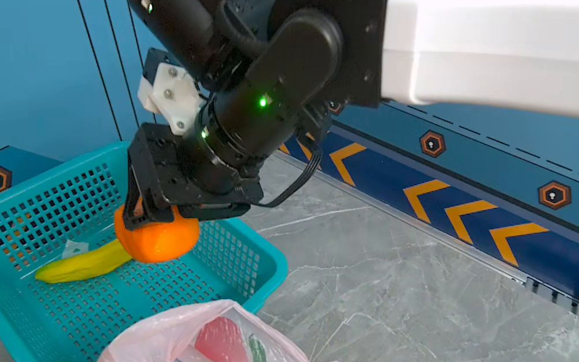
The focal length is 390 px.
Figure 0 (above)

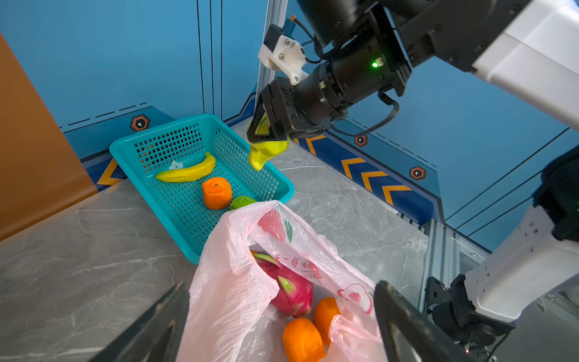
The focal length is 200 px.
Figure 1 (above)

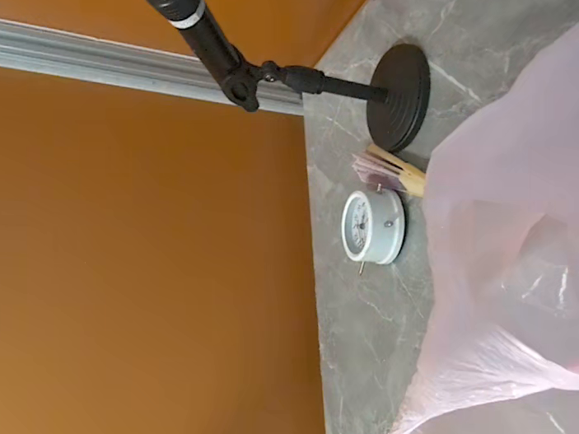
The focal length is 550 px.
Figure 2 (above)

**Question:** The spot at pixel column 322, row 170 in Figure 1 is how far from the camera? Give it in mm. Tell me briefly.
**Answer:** Depth: 701 mm.

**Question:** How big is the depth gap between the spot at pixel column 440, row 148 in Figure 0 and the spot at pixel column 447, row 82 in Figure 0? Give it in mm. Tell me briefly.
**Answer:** Estimated 456 mm.

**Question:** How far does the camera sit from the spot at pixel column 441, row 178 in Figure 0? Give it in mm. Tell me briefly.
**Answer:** 670 mm from the camera.

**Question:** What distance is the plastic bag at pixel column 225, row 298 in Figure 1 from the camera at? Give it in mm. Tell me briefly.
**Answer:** Somewhere near 259 mm.

